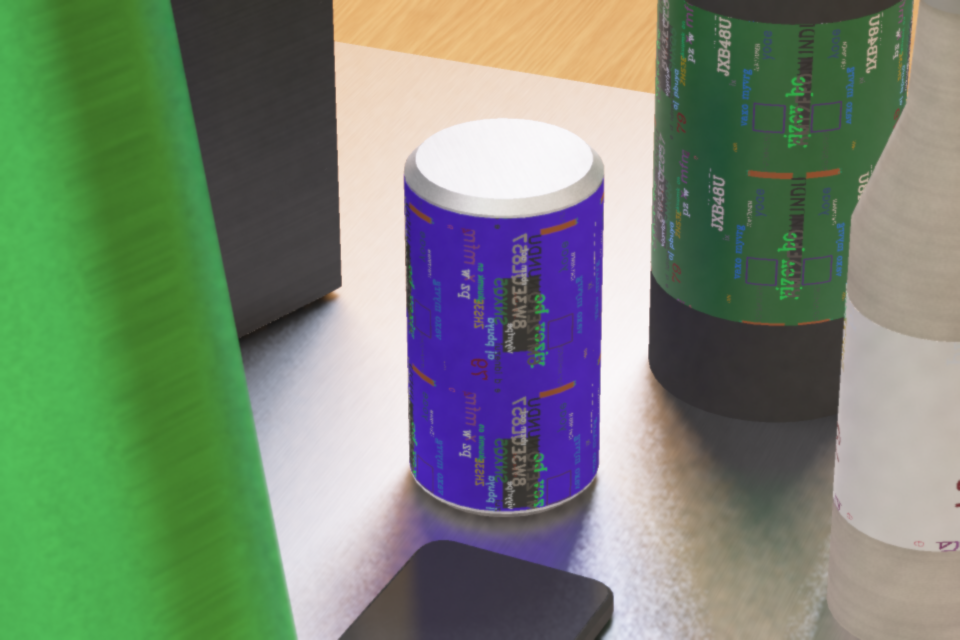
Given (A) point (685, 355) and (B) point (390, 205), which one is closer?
(A) point (685, 355)

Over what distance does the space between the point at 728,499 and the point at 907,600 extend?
104mm

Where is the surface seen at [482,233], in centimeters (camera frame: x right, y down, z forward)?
(0.1, -2.8, 95.3)

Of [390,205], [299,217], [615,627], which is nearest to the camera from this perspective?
[615,627]

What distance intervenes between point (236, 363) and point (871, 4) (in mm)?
562

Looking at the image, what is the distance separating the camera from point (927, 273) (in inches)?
34.44

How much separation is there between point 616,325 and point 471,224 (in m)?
0.183

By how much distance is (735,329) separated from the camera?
1.047m

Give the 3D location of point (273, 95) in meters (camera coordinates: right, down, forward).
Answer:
(-0.075, -0.081, 1.079)

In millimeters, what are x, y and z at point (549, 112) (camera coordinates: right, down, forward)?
(30, -89, 1283)

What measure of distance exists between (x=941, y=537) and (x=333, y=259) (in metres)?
0.307

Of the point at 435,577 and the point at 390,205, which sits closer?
the point at 435,577

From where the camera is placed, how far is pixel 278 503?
1.019 meters

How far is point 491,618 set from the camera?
946mm

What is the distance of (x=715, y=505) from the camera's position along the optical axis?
1.017 m

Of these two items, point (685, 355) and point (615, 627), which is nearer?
point (615, 627)

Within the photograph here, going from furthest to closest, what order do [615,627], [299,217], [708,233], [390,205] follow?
[390,205] → [299,217] → [708,233] → [615,627]

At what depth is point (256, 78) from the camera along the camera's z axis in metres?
1.069

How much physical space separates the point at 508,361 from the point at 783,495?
0.115 meters

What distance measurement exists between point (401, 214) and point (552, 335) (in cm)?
23.8

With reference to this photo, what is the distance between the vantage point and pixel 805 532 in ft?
3.288

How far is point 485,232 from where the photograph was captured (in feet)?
3.125

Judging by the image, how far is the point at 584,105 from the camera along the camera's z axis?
1.288 m
